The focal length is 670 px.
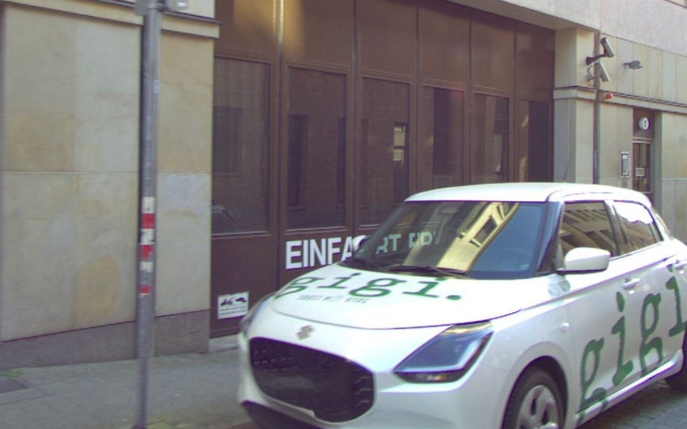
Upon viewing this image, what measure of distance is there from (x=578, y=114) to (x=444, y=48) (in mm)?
3183

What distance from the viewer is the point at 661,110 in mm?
13663

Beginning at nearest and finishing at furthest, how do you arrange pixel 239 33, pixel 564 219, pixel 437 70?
pixel 564 219 → pixel 239 33 → pixel 437 70

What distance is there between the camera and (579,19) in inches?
443

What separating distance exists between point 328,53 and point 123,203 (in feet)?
11.0

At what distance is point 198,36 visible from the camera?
6.23 m

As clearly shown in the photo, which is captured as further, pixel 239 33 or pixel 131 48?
pixel 239 33

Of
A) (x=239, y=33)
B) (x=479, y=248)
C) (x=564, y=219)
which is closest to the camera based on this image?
(x=564, y=219)

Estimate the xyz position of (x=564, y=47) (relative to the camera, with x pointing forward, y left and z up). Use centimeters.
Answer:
(1158, -370, 273)

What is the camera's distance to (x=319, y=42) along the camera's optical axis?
784 cm

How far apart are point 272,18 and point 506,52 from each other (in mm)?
4691

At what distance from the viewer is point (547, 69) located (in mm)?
11556

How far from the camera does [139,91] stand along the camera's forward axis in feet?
19.1

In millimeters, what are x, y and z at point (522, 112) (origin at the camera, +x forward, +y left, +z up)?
(11029, -2839, 1599)

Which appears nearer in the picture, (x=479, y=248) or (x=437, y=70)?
(x=479, y=248)

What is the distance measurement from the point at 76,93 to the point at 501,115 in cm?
707

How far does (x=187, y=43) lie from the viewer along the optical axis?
20.2 ft

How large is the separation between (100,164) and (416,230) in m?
2.87

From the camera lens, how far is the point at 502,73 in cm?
1051

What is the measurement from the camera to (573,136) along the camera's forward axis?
11560 millimetres

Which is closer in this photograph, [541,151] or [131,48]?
[131,48]

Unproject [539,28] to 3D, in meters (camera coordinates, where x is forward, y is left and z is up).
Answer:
(11.27, -3.21, 2.96)

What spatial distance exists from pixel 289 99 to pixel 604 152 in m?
6.74
